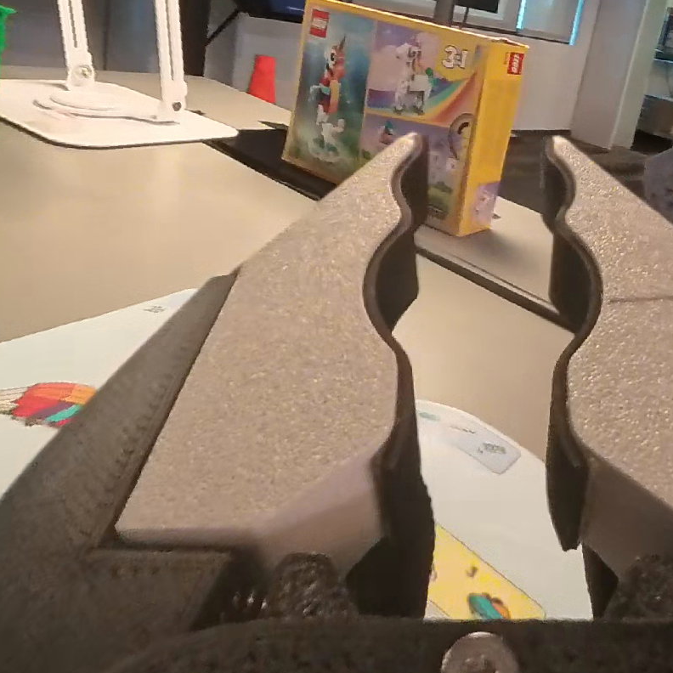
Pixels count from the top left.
farther from camera: point (x=661, y=475) than the lego box at (x=404, y=112)?
Answer:
Nope.
Find the distance between point (x=400, y=90) and point (x=452, y=366). [metres] A rough figure will do.
Answer:
0.25
Depth reading at point (x=355, y=149)? [metres] A rough figure will do.
Answer:
0.53
Depth to point (x=452, y=366), please. [metres] A rough figure will do.
Answer:
0.32
How far away does point (x=353, y=309) sit from the point where this was shot? [metres] A rough figure will do.
Answer:
0.09
